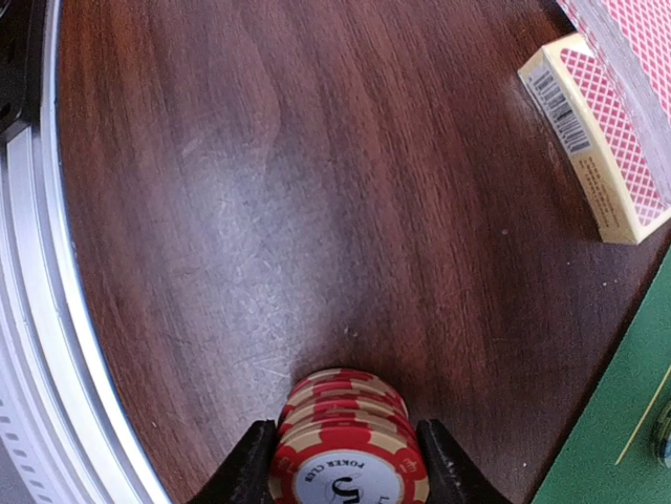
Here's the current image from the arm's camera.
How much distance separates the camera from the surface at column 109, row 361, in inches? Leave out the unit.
4.6
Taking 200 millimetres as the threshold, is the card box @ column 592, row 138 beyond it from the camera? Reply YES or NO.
NO
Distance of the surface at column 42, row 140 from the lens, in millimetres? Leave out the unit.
114
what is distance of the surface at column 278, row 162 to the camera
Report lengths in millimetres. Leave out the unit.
107
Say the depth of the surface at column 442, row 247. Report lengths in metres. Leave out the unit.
0.104
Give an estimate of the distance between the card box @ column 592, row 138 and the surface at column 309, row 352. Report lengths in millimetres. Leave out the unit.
108
